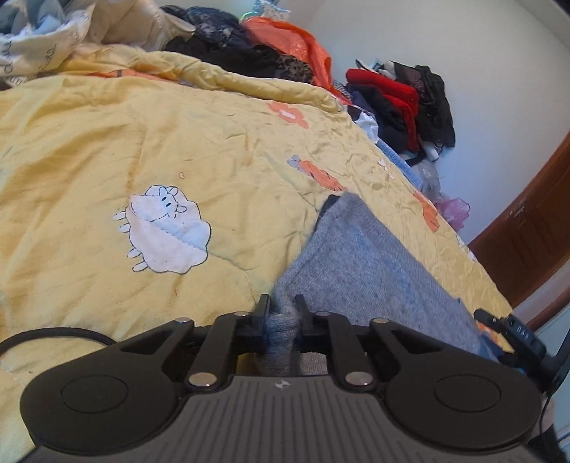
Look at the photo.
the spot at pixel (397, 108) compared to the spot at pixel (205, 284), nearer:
spot at pixel (205, 284)
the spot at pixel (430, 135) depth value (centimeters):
158.5
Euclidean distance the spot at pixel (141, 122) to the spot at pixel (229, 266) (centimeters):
16.6
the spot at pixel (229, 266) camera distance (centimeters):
16.9
